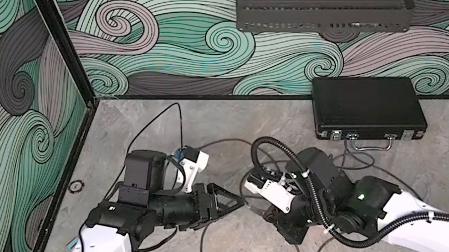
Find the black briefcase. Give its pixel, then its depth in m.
(333, 99), 1.225 m
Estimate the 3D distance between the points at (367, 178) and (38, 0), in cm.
90.4
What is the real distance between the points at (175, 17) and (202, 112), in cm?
28.6
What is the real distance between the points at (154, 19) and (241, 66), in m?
0.277
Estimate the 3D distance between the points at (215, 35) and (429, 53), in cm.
61.8
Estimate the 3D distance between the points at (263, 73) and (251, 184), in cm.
57.4
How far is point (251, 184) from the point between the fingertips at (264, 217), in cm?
11.8
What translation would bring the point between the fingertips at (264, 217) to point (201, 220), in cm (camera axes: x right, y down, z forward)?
-10.5, -1.9, -11.1
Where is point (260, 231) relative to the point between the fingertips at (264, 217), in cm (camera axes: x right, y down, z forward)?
-0.9, 7.1, 17.0
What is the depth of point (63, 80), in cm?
113.9
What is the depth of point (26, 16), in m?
0.962
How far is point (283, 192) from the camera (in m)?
0.689
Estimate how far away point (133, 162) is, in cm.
63.1
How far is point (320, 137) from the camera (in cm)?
111.2
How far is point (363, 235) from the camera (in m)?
0.573
